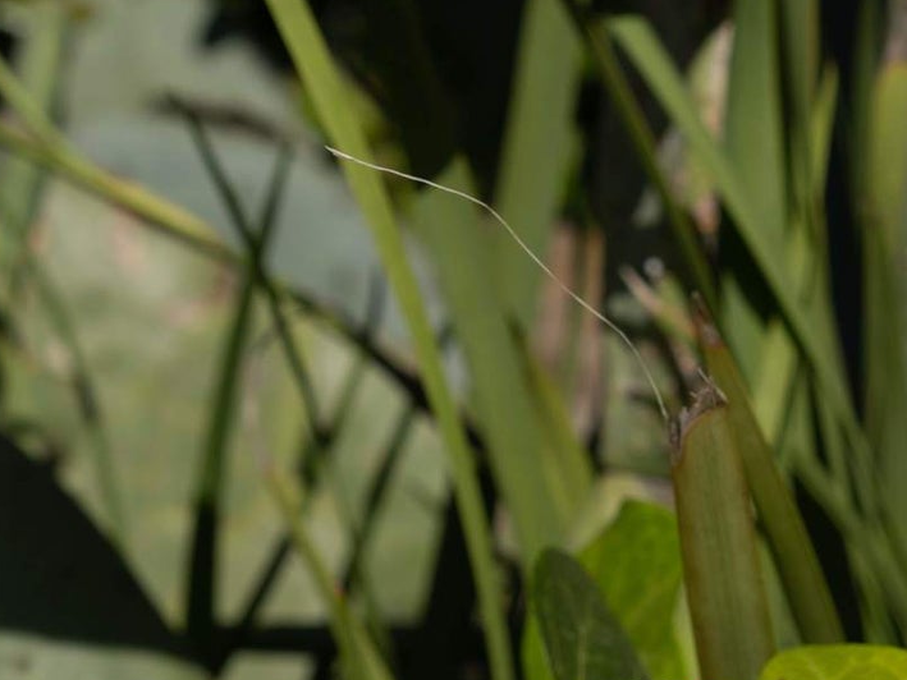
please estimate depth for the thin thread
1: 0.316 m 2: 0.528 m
2: 0.528 m
